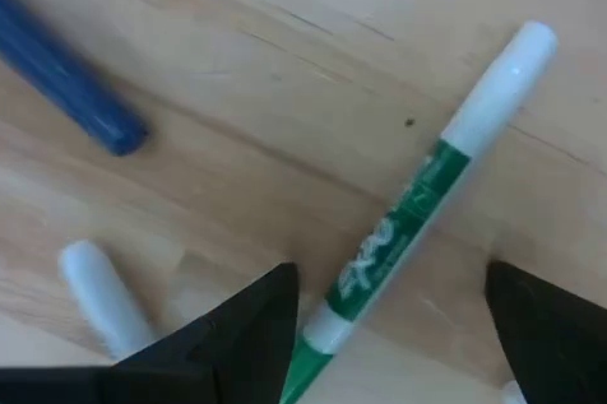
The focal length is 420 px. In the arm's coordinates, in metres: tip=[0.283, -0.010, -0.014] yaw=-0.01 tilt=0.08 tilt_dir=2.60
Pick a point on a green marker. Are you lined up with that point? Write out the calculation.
Green marker: at (411, 241)
Spot straight below the gripper: (393, 274)
Gap right in the image ≈ 0.004 m
Gap up in the image ≈ 0.013 m
Image right, in the arm's axes = (cos(yaw), sin(yaw)) = (cos(-0.01), sin(-0.01)) = (1.000, -0.010)
Image up, in the arm's axes = (-sin(yaw), cos(yaw)) = (0.010, 1.000)
Move = gap right × image right + gap up × image up = 0.004 × (1.000, -0.010) + 0.013 × (0.010, 1.000) = (0.004, 0.013) m
Goal = tip + move = (0.283, -0.010) + (0.004, 0.013) = (0.287, 0.003) m
Length of the move = √(0.004² + 0.013²) = 0.014 m
Lined up (within 0.02 m)? 0.014 < 0.02, so yes
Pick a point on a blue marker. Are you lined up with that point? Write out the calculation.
Blue marker: at (47, 65)
Spot straight below the gripper: (393, 274)
Gap right in the image ≈ -0.079 m
Gap up in the image ≈ 0.052 m
Image right, in the arm's axes = (cos(yaw), sin(yaw)) = (cos(-0.01), sin(-0.01)) = (1.000, -0.010)
Image up, in the arm's axes = (-sin(yaw), cos(yaw)) = (0.010, 1.000)
Move = gap right × image right + gap up × image up = -0.079 × (1.000, -0.010) + 0.052 × (0.010, 1.000) = (-0.078, 0.053) m
Goal = tip + move = (0.283, -0.010) + (-0.078, 0.053) = (0.205, 0.043) m
Length of the move = √((-0.078)² + 0.053²) = 0.094 m
Lined up (within 0.02 m)? 0.094 ≥ 0.02, so no
